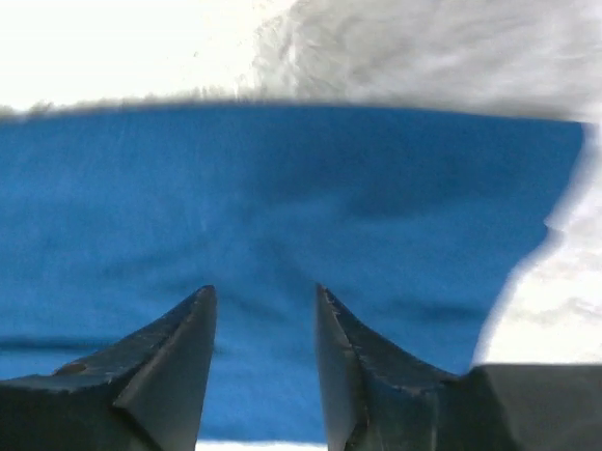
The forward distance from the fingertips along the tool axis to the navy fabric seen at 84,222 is 4 centimeters.
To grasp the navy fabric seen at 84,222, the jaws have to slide left.
